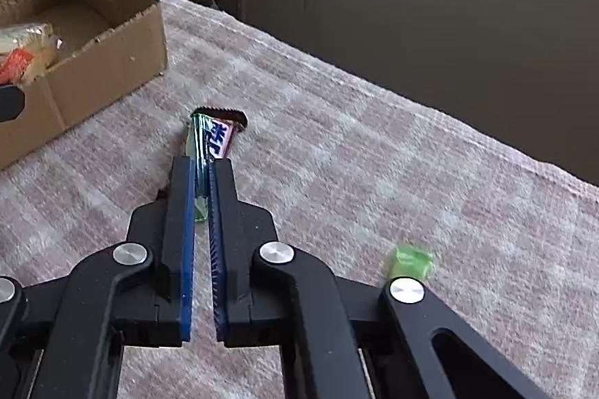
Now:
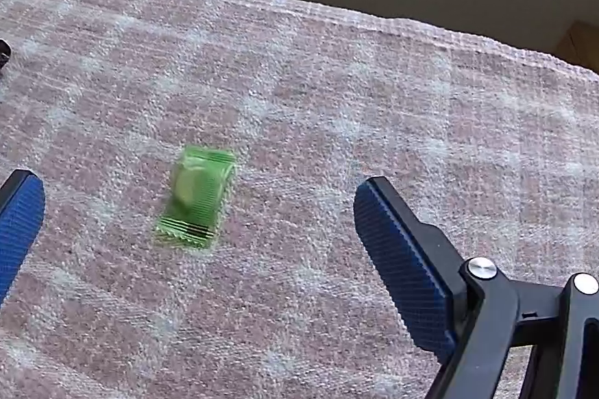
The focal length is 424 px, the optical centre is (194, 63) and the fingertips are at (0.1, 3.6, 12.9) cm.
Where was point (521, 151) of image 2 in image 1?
out of view
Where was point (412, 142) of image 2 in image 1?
[545, 265]
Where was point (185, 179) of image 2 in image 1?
[399, 270]
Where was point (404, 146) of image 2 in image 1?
[539, 267]
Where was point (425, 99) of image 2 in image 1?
[558, 233]
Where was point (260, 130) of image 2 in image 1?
[451, 239]
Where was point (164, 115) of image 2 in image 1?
[382, 214]
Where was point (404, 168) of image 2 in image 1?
[537, 284]
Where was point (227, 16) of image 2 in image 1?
[431, 137]
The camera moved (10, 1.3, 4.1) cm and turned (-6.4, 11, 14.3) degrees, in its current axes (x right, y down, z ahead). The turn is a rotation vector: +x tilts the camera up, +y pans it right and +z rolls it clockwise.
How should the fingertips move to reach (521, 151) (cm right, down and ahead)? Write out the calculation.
Same point in image 1: out of view, so can't triangulate
Estimated depth: about 17.0 cm
Right of the camera: about 17.2 cm
Down from the camera: about 4.7 cm
From the fingertips = (right, down, depth) - fingertips = (17.2, 4.7, 17.0) - (0.1, 3.6, 12.9) = (17.1, 1.1, 4.1) cm
Is that point where the fingertips would close? no
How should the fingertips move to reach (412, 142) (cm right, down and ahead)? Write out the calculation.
Same point in image 1: (545, 265)
Lens distortion: too large to triangulate
Estimated depth: about 18.6 cm
Right of the camera: about 10.7 cm
Down from the camera: about 3.9 cm
From the fingertips = (right, down, depth) - fingertips = (10.7, 3.9, 18.6) - (0.1, 3.6, 12.9) = (10.6, 0.3, 5.7) cm
Is that point where the fingertips would close? no
